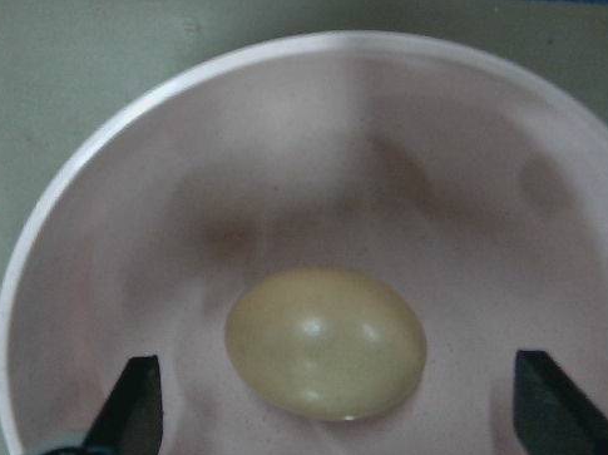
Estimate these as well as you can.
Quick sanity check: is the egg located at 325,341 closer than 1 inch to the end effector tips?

Yes.

